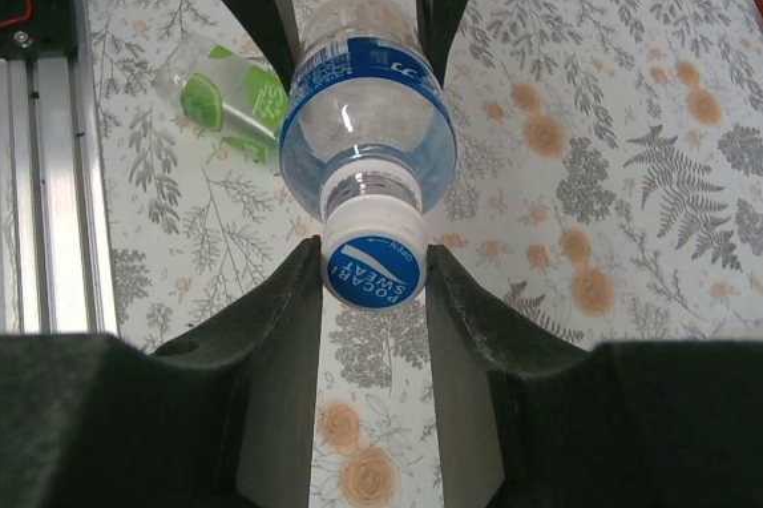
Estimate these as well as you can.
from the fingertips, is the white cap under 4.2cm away Yep.
